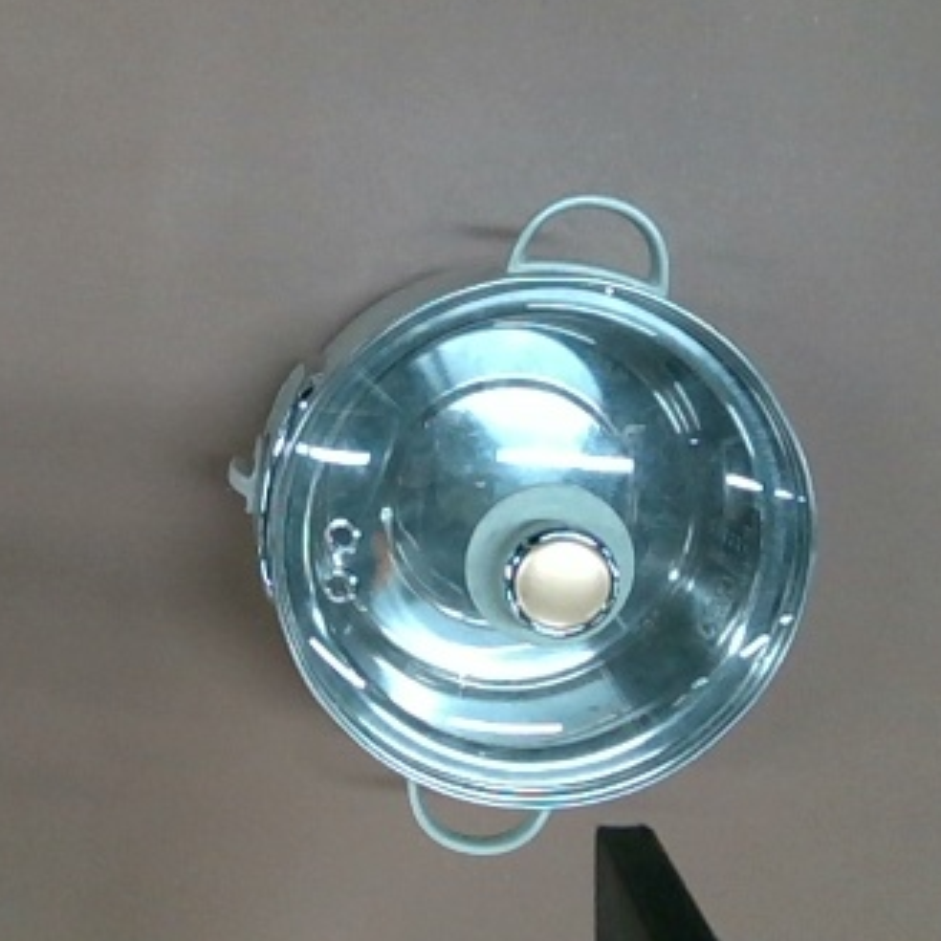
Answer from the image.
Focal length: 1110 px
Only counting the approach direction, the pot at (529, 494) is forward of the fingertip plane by 30.3 centimetres.
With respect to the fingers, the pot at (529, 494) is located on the right.
